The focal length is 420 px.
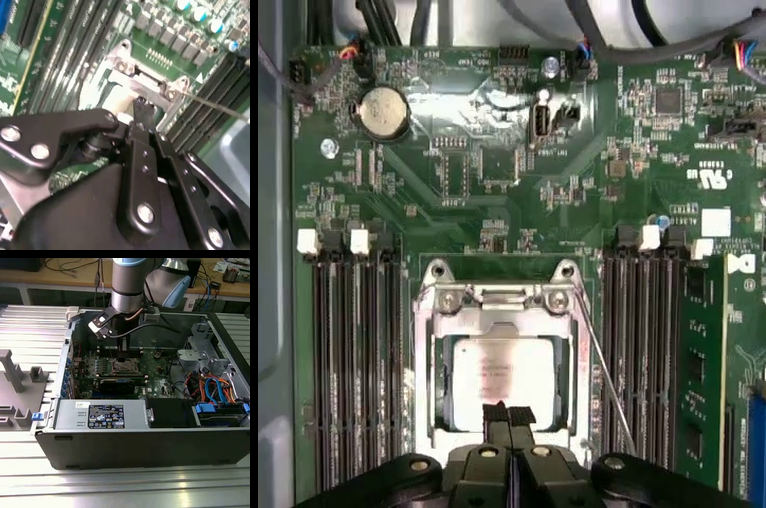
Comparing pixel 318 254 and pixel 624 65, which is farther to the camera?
pixel 624 65

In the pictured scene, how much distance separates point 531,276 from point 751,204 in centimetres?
10.3

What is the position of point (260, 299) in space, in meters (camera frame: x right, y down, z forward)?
(-0.096, 0.018, 0.152)

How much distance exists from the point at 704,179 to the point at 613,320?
0.242 ft

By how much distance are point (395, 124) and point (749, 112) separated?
6.04 inches

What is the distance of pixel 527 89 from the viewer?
0.18 m

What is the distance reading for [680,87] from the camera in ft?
0.62

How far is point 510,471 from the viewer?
10.3 centimetres

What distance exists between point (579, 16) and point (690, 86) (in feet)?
0.23

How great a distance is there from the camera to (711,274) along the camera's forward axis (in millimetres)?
163

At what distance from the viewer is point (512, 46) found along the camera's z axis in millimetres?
176

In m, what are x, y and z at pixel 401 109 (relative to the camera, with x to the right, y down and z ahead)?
(-0.046, -0.060, 0.171)

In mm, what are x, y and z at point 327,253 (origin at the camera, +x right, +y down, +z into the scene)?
(-75, 0, 164)

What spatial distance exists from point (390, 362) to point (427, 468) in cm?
8.2

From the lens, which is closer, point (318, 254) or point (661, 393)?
point (318, 254)

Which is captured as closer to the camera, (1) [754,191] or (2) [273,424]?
(2) [273,424]

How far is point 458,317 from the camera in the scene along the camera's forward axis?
0.17 metres

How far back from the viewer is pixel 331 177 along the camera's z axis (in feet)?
0.57

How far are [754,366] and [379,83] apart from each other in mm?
207

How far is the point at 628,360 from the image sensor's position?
18.4 centimetres

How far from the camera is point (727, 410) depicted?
18.1cm
